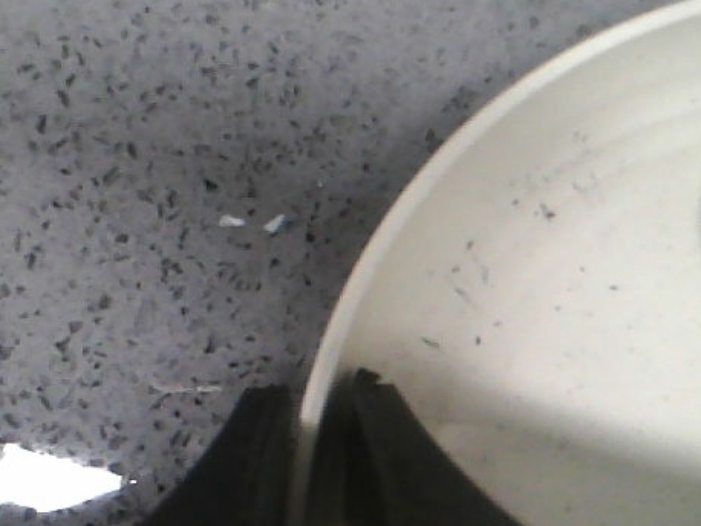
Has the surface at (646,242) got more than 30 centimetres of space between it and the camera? No
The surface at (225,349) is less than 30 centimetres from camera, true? Yes
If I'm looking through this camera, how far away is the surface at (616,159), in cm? 14.4
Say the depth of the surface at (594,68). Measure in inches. 5.4
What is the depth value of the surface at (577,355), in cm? 14.4
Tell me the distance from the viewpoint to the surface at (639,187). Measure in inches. 5.7
